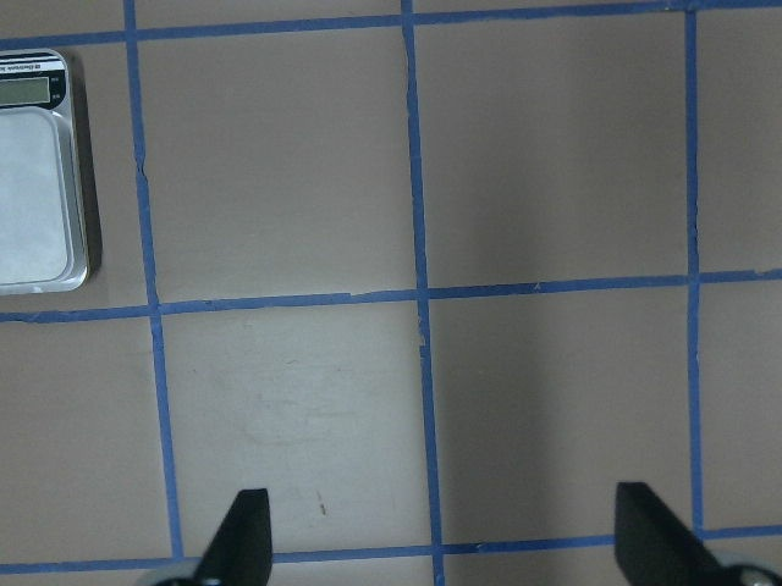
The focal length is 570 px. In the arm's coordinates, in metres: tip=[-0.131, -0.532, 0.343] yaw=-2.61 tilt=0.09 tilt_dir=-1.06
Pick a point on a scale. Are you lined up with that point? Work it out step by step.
Scale: at (47, 182)
Spot straight below the gripper: (411, 349)
Gap right in the picture ≈ -0.296 m
Gap up in the picture ≈ 0.148 m
Picture right, in the arm's axes = (cos(yaw), sin(yaw)) = (cos(-2.61), sin(-2.61)) = (-0.862, -0.507)
Picture up, in the arm's axes = (-sin(yaw), cos(yaw)) = (0.507, -0.862)
Move = gap right * picture right + gap up * picture up = -0.296 * (-0.862, -0.507) + 0.148 * (0.507, -0.862) = (0.330, 0.022) m
Target = tip + move = (-0.131, -0.532) + (0.330, 0.022) = (0.199, -0.510) m
Length of the move = sqrt(0.330^2 + 0.022^2) = 0.331 m
Lined up (within 0.02 m)? 0.331 >= 0.02, so no
